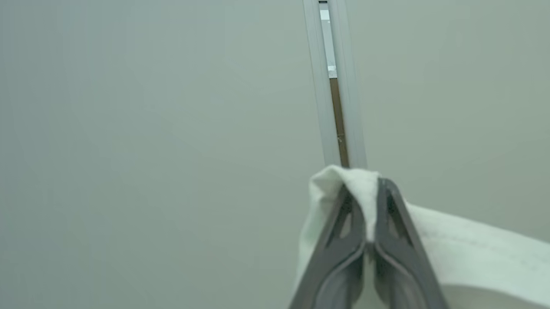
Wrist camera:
the point at <181, 250> distance from lens: 0.698 m
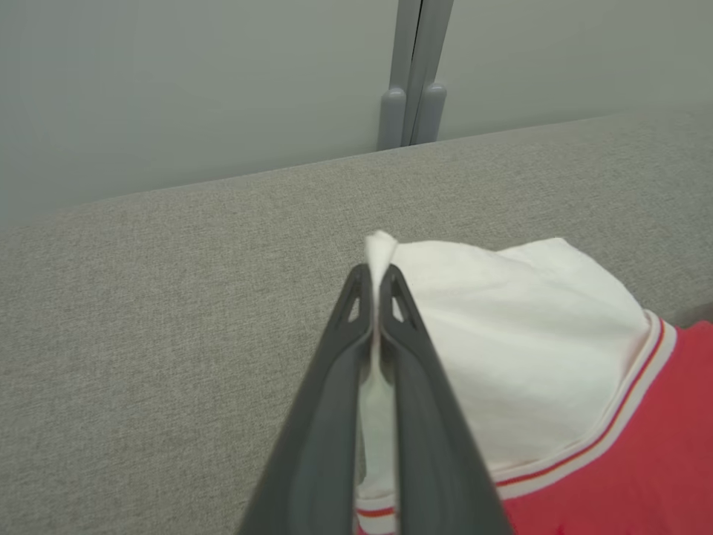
the pale wall at <111, 90> distance from lens: 0.431 m
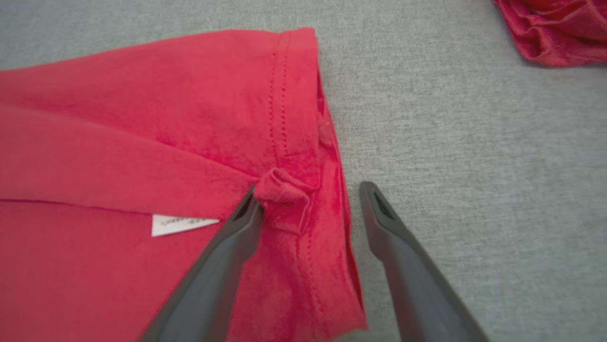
the point at <332, 37> distance from lens: 0.129 m
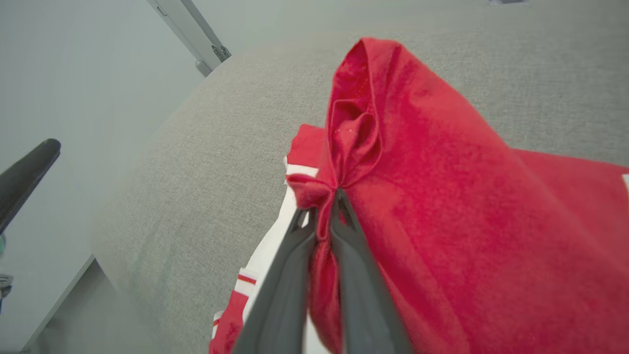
the point at <90, 49> distance from lens: 0.743 m
